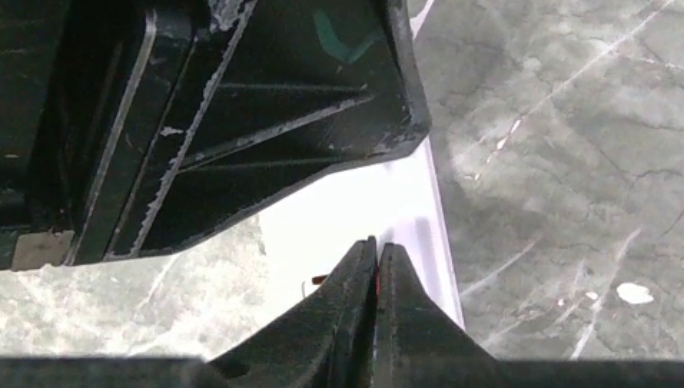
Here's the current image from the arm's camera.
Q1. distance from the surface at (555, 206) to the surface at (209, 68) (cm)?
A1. 11.2 cm

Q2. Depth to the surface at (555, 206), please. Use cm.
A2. 15.9 cm

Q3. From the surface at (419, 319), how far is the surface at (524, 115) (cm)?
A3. 8.6 cm

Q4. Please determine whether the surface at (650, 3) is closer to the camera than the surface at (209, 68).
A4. no

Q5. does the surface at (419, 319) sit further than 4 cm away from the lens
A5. yes

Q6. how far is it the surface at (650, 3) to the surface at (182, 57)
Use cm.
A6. 12.7 cm

